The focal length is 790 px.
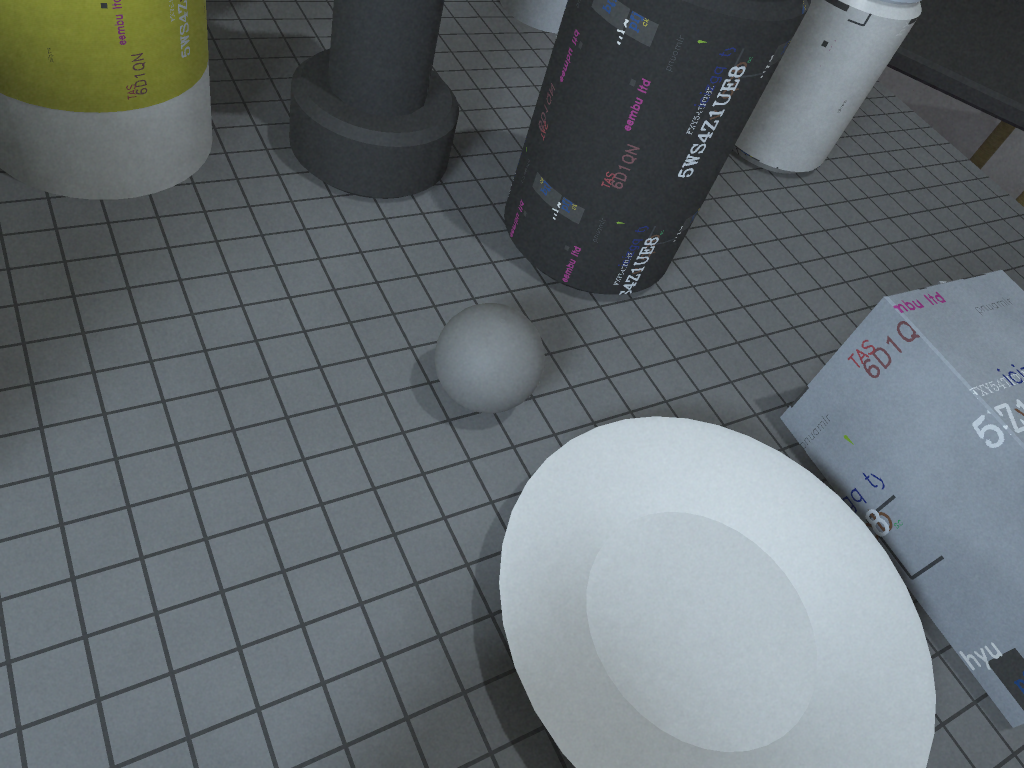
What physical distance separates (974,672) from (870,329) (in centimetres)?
12.5

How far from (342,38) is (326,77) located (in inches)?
1.17

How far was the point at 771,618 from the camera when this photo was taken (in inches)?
10.49

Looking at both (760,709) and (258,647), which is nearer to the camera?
(258,647)

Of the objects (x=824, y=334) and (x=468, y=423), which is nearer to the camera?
(x=468, y=423)

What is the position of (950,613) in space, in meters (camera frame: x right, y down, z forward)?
(0.155, 0.081, 0.279)

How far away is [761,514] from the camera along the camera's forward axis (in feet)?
0.941

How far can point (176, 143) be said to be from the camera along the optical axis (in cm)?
31.7

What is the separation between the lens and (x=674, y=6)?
250 millimetres

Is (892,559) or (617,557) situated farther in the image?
(892,559)

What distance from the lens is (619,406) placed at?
314 mm

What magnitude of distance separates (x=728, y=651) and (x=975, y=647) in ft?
0.303

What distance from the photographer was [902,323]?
0.272 metres

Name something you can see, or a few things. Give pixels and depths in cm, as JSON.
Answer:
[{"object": "plate", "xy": [708, 609], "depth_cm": 26.3}]

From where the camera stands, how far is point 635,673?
24.3cm

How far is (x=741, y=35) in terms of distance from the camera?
256mm

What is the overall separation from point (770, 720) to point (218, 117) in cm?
33.4

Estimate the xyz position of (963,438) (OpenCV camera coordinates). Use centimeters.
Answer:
(14.9, 1.8, 26.1)
